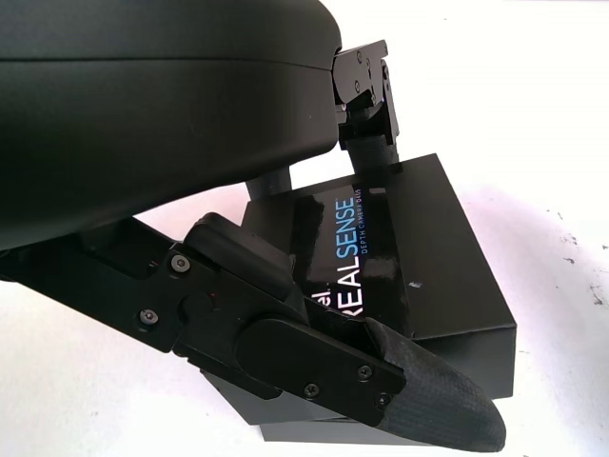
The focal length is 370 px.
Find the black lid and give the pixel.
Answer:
(381, 253)

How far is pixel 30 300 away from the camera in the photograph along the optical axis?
21.9 cm
